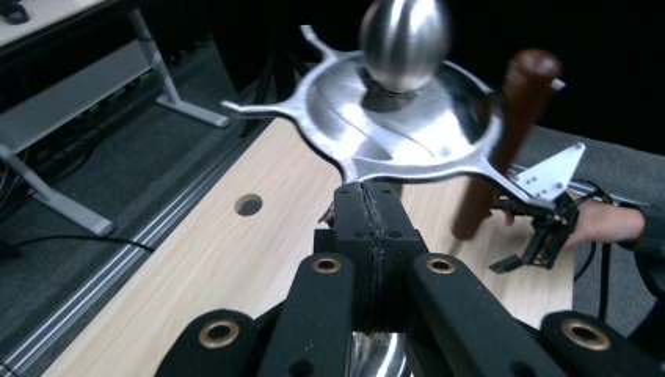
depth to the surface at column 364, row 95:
14 cm
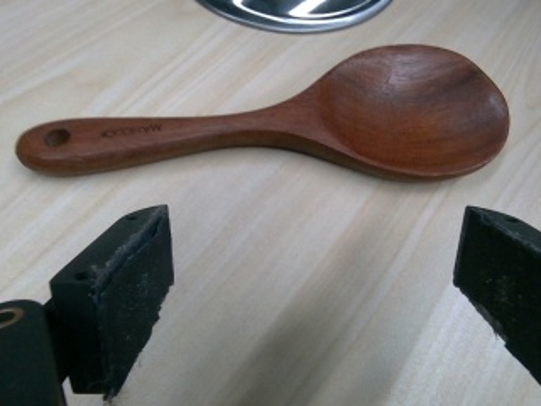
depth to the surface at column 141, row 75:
18 cm
